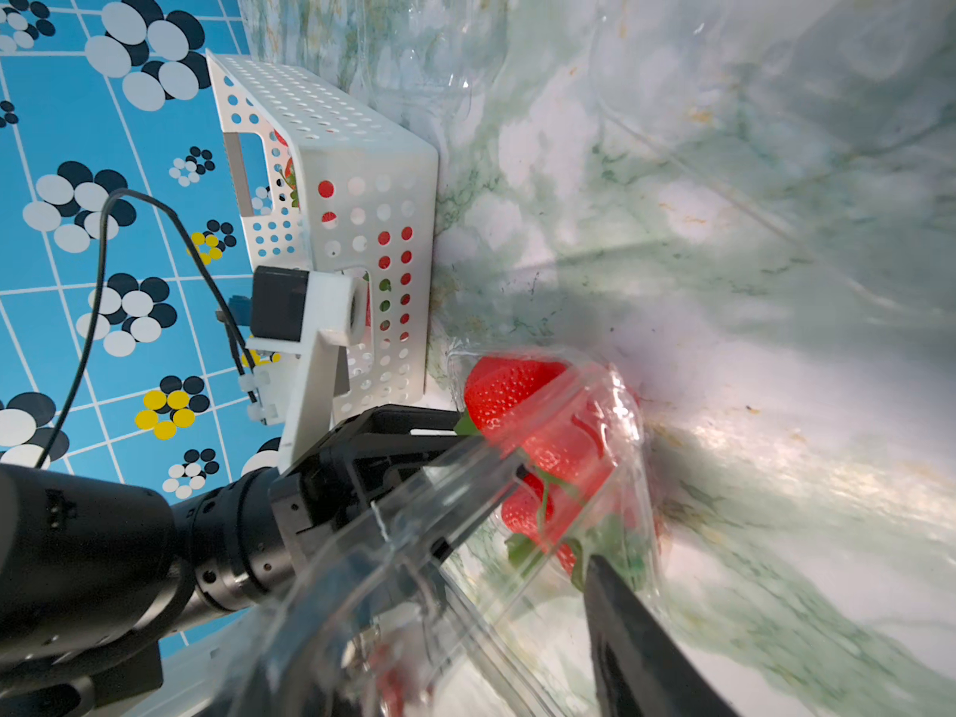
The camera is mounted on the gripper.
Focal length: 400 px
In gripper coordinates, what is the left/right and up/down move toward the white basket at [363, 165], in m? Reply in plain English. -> It's 0.047m left and 0.076m up in the gripper's frame.
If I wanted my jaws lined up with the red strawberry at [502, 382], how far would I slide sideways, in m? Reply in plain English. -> Looks like 0.020m right.
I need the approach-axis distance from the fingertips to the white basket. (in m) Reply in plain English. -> 0.160m ahead.
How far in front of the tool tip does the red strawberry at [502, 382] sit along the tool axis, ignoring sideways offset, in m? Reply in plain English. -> 0.082m ahead.
